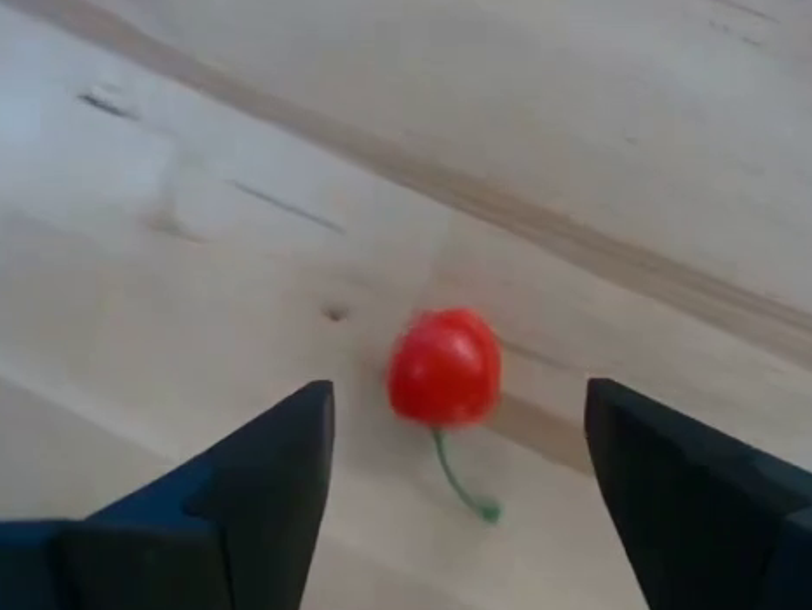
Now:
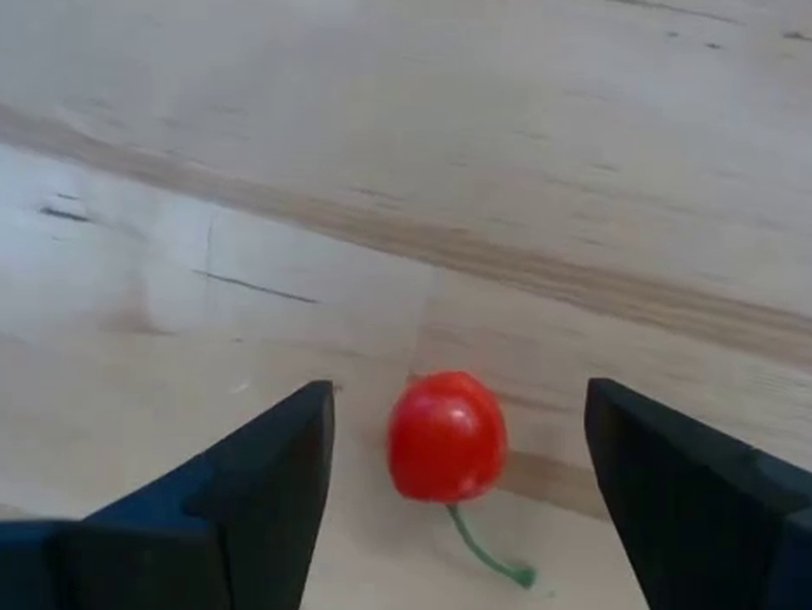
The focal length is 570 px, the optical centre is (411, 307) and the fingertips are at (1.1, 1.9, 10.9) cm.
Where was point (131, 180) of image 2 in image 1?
[175, 82]
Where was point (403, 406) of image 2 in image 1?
[408, 337]
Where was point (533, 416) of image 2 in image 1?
[523, 362]
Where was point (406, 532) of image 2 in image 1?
[392, 460]
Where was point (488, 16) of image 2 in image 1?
out of view
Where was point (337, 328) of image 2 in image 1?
[355, 255]
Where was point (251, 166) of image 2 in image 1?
[293, 86]
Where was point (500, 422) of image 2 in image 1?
[497, 361]
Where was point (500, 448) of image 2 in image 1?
[493, 385]
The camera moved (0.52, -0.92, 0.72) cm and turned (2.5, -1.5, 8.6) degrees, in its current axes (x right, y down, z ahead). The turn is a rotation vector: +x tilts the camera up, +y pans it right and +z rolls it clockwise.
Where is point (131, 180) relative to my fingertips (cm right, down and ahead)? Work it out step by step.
Match in image 1: (175, 82)
Lens distortion: small
With the camera's turn undone = (175, 82) rotated by (-2.5, 1.5, -8.6) degrees = (167, 148)
Parallax in x = 167 - 131 = 36 px
Pixels from centre = 167 - 411 = -244 px
Depth = (focal length * move right - pixels from centre * move ahead) / parallax = (570 * 0.52 - (-244) * 0.72) / 36 = (296.4 - (-175.68)) / 36 = 472.08 / 36 = 13.1 cm
Right of the camera = (x - centre x) * depth / focal length = (131 - 411) * 13.1 / 570 = -6.4 cm
Down from the camera = (y - centre y) * depth / focal length = (180 - 307) * 13.1 / 570 = -2.9 cm
From the fingertips = (right, down, depth) - fingertips = (-6.4, -2.9, 13.1) - (1.1, 1.9, 10.9) = (-7.5, -4.8, 2.2) cm
Is that point where the fingertips would close? no
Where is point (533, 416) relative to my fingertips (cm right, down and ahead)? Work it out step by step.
Match in image 1: (523, 362)
Lens distortion: small
With the camera's turn undone = (523, 362) rotated by (-2.5, 1.5, -8.6) degrees = (548, 369)
Parallax in y = 369 - 416 = -47 px
Pixels from centre = 369 - 307 = 62 px
Depth = (focal length * move down - pixels from centre * move ahead) / parallax = (570 * (-0.92) - 62 * 0.72) / (-47) = (-524.4 - 44.64) / (-47) = -569.04 / (-47) = 12.1 cm
Right of the camera = (x - centre x) * depth / focal length = (533 - 411) * 12.1 / 570 = 2.6 cm
Down from the camera = (y - centre y) * depth / focal length = (416 - 307) * 12.1 / 570 = 2.3 cm
From the fingertips = (right, down, depth) - fingertips = (2.6, 2.3, 12.1) - (1.1, 1.9, 10.9) = (1.5, 0.4, 1.2) cm
Is that point where the fingertips would close? maybe
